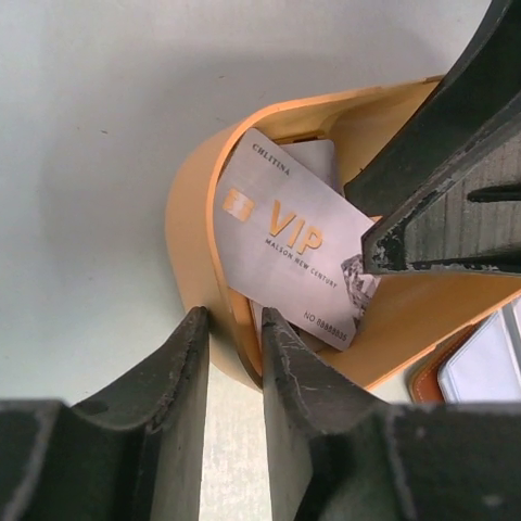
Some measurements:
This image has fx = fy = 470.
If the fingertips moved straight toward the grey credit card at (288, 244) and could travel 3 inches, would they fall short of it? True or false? false
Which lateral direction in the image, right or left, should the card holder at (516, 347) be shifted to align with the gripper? left
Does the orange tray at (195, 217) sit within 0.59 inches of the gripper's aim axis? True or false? false
